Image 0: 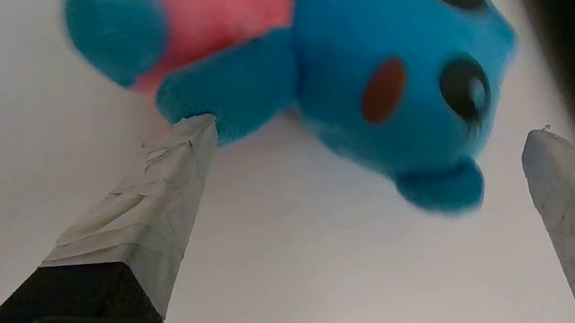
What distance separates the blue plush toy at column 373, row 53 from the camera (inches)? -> 5.2 inches
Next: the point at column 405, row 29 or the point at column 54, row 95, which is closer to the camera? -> the point at column 405, row 29
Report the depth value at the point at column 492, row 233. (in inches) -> 8.9 inches
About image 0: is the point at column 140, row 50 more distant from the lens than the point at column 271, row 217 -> no
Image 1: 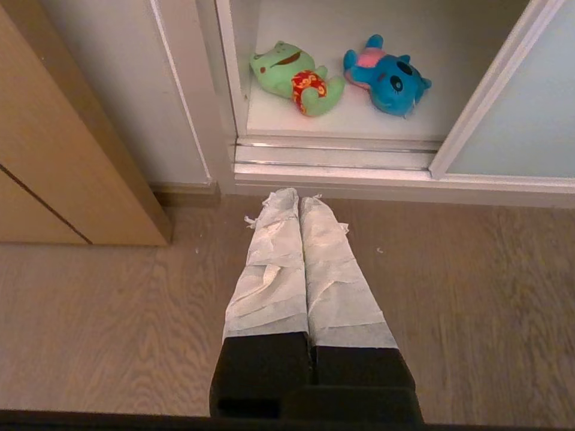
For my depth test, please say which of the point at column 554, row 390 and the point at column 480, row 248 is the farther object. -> the point at column 480, row 248
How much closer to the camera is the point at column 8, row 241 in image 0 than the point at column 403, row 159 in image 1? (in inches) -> 23.9 inches
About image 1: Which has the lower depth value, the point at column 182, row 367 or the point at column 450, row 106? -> the point at column 182, row 367
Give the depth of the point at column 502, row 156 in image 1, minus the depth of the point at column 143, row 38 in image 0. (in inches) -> 22.6 inches
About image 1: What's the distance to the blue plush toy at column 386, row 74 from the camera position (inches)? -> 29.3 inches
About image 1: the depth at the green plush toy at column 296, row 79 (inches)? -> 29.9 inches
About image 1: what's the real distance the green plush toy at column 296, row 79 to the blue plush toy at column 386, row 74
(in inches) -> 6.6 inches
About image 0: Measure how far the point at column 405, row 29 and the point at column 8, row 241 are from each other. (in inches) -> 6.5 inches
